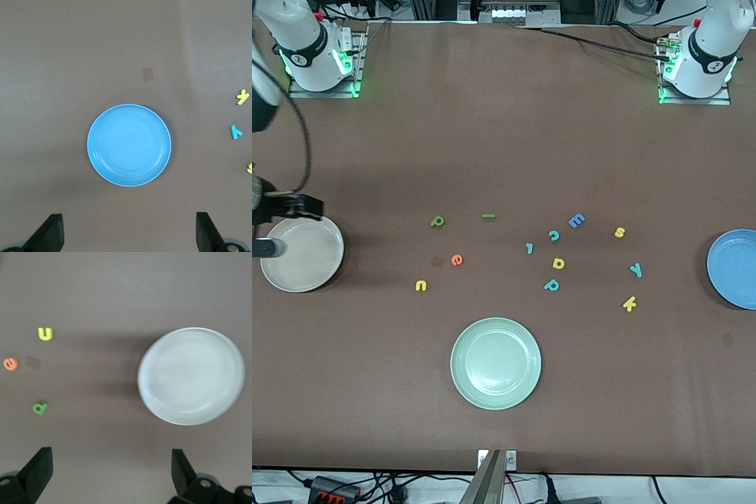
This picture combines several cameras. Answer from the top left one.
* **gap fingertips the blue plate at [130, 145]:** 39 cm
